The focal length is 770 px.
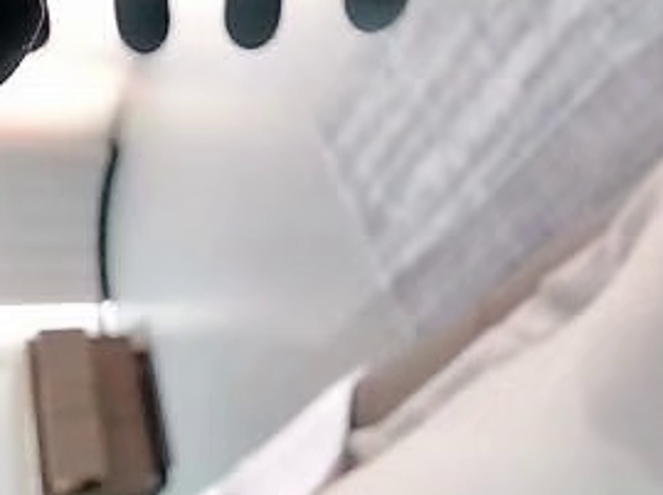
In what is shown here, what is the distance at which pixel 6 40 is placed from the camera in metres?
0.062

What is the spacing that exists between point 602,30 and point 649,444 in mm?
610

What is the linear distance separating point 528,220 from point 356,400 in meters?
0.305

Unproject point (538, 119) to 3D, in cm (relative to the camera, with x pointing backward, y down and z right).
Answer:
(-100.1, -15.4, 23.6)

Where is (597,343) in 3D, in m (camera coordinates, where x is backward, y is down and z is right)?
(-0.480, 0.053, 0.142)

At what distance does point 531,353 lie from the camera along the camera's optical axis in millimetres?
511

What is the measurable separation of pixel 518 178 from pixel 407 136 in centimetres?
22.6

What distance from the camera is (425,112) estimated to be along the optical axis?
117.3cm

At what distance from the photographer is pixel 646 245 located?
51.4 cm

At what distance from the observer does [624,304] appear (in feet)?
1.599

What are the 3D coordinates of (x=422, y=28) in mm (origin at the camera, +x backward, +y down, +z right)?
(-1175, -318, 126)

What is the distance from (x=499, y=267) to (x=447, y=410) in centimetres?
44.0

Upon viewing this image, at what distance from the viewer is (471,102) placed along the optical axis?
1.097 metres

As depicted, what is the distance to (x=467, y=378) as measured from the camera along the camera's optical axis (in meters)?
0.746

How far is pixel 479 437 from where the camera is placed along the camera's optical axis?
1.648ft

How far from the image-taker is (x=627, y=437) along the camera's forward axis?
1.448 ft
